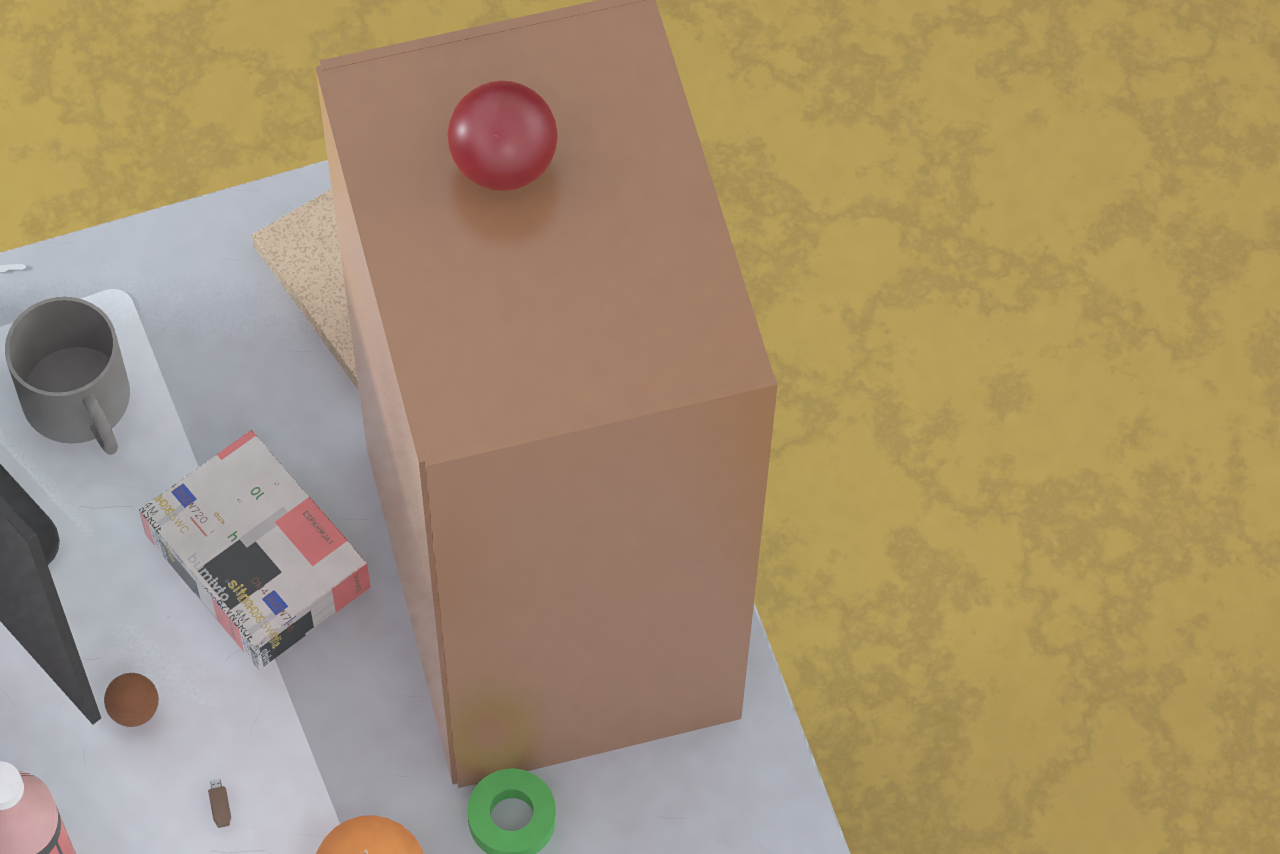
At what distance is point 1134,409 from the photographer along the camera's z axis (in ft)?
11.10

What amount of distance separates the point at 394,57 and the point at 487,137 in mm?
127

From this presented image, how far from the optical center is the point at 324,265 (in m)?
2.70

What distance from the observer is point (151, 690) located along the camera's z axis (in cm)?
253.0

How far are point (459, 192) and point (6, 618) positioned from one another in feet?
1.86

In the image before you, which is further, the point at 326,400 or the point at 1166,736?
the point at 1166,736

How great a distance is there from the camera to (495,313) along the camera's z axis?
2.08 m

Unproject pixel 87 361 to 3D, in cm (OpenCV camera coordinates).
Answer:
(-42.8, -5.1, 267.8)

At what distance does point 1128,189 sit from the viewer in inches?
137.43

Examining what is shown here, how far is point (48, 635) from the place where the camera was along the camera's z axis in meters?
2.37

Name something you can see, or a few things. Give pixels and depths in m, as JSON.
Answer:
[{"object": "ball", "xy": [502, 135], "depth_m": 2.066}, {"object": "box", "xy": [255, 549], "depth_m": 2.563}]

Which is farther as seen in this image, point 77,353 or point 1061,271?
point 1061,271

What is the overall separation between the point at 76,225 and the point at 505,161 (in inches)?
57.80

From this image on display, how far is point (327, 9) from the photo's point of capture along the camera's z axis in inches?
140.63

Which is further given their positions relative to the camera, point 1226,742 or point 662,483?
point 1226,742

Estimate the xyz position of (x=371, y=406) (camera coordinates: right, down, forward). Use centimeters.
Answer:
(-18.9, -1.4, 243.5)

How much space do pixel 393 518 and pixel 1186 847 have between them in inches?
40.30

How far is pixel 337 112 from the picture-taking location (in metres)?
2.14
